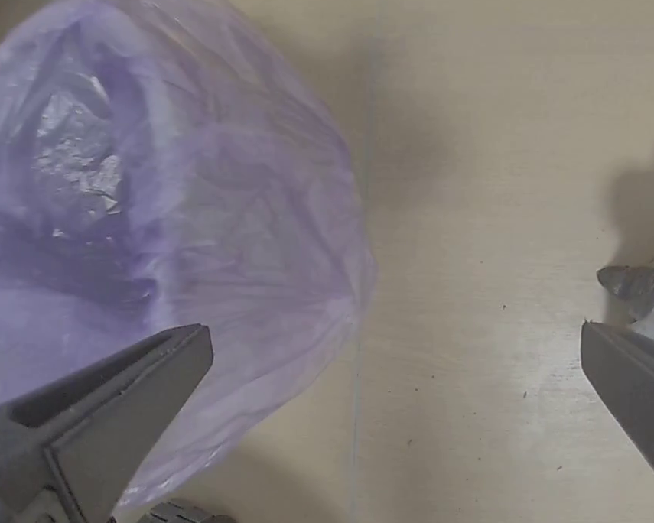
Can you tell how far the spot at x=474, y=274 is from the camera?
(A) 0.157 m
(B) 0.317 m
(C) 0.640 m
(D) 1.293 m

(B)

Can you tell how far the spot at x=645, y=193 is from the camera?
(A) 0.139 m
(B) 0.075 m
(C) 0.040 m
(D) 0.259 m

(D)

Can you tell how far the spot at x=457, y=415 is from the camera?
(A) 0.671 m
(B) 1.377 m
(C) 0.327 m
(D) 0.159 m

(C)

Can you tell how far the spot at x=491, y=124 is from the camera?
(A) 0.150 m
(B) 0.304 m

(B)

Can you tell how far the spot at x=291, y=436 is from the camera?
(A) 0.382 m
(B) 0.226 m

(A)

Can you tell how far the spot at x=339, y=8 is from the camera?
(A) 0.175 m
(B) 0.087 m
(C) 0.352 m

(C)

Along the viewing direction, how far away is the spot at x=598, y=248?
(A) 0.278 m
(B) 0.137 m

(A)

So how far is the spot at x=474, y=274 from the spot at x=291, y=436?
(A) 0.227 m
(B) 0.143 m
(C) 0.358 m
(D) 0.091 m

(A)

